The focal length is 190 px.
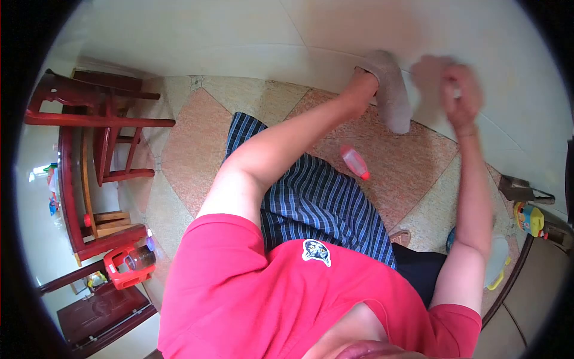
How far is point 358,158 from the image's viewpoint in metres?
0.351

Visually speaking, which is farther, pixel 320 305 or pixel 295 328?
pixel 320 305

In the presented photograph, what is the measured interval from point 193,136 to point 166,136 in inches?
10.87

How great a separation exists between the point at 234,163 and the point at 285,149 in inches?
3.09

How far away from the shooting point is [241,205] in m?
0.208

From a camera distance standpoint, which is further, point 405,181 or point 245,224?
point 405,181

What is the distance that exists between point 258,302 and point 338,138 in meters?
0.582

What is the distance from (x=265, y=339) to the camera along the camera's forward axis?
0.098 m

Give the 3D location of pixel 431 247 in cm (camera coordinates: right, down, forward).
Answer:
(52.4, 26.0, 55.6)

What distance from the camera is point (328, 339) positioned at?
0.421 feet

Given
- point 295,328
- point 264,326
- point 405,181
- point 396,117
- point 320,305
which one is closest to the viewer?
point 264,326

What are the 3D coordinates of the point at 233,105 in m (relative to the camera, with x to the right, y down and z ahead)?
(-0.285, -0.330, 0.720)

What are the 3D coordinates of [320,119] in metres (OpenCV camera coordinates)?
(0.033, -0.094, 0.269)

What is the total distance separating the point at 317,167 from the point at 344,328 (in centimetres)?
32.1

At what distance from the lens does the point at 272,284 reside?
0.140 meters

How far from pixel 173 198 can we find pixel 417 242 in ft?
4.142

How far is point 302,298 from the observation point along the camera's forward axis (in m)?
0.151

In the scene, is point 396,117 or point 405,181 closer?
point 396,117

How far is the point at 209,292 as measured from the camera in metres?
0.107

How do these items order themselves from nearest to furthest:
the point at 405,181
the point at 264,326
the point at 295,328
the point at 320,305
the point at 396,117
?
the point at 264,326 → the point at 295,328 → the point at 320,305 → the point at 396,117 → the point at 405,181

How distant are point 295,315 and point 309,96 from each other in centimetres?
65.7

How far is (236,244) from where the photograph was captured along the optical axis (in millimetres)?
156

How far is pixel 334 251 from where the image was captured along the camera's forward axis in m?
0.228
